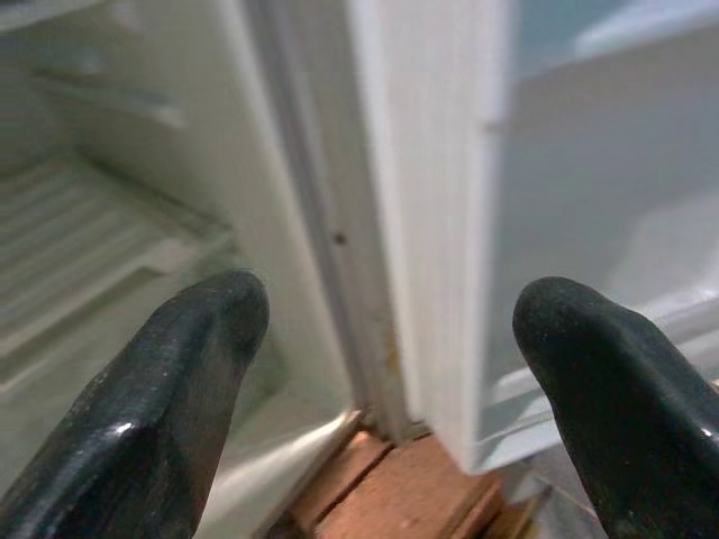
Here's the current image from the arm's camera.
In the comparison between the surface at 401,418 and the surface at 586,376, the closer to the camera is the surface at 586,376.
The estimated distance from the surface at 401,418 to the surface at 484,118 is 369 mm.
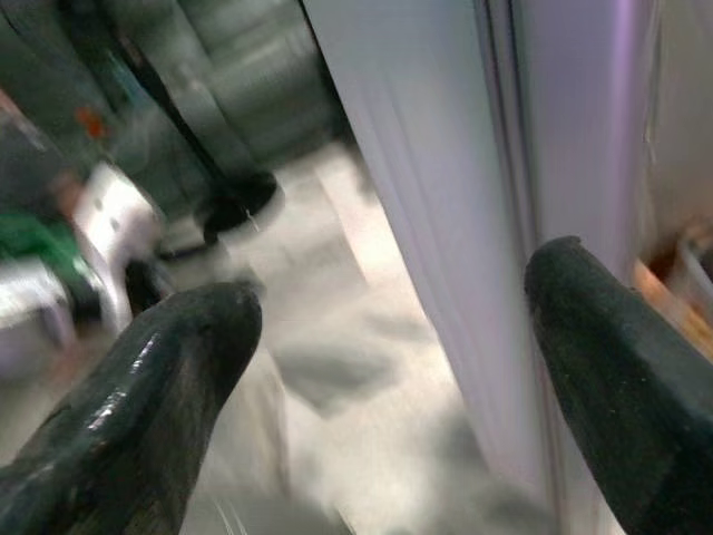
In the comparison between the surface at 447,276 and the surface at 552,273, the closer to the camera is the surface at 552,273.
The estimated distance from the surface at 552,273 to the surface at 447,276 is 222 mm.
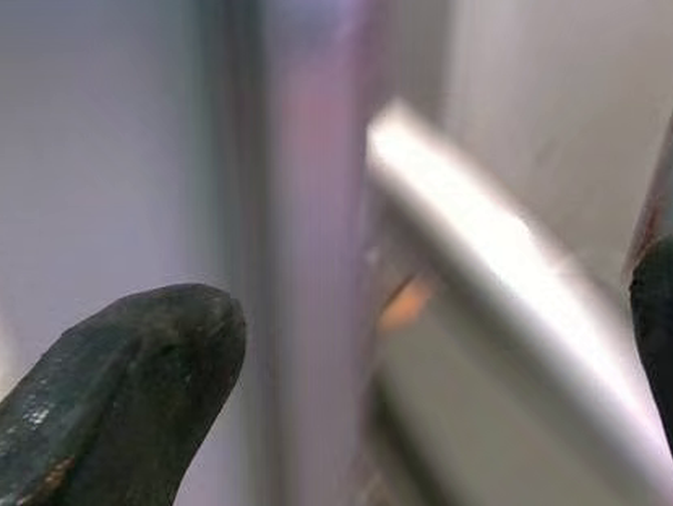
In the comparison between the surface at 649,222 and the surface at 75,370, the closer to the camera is the surface at 75,370.
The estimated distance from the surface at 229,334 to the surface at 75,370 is 19 mm.
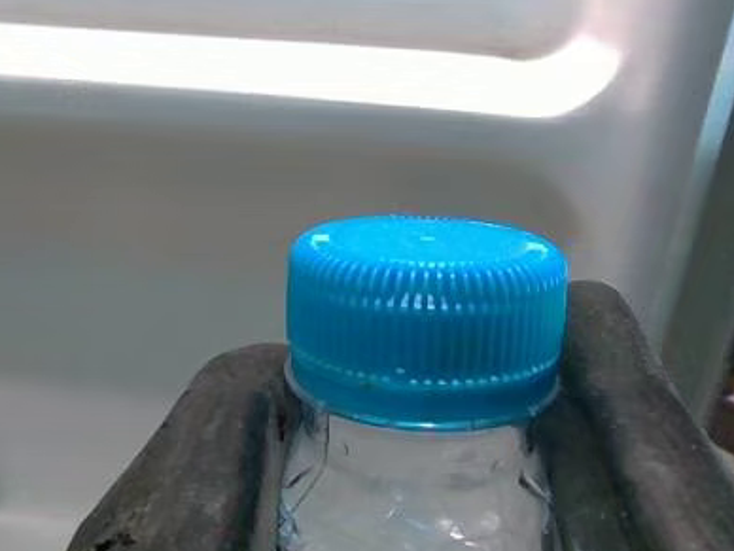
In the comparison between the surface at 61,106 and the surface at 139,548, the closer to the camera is the surface at 139,548.
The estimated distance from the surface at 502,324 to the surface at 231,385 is 30 mm.
